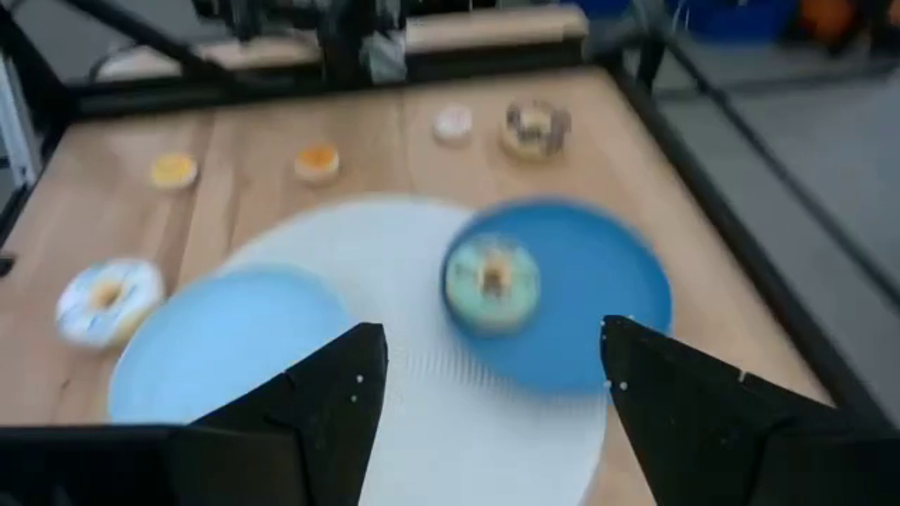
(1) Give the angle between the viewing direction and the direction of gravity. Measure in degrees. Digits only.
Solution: 37
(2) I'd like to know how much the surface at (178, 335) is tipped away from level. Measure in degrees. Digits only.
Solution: 27
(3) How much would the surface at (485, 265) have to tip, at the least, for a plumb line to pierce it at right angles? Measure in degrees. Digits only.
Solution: 10
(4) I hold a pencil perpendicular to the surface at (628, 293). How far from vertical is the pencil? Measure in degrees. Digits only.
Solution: 16
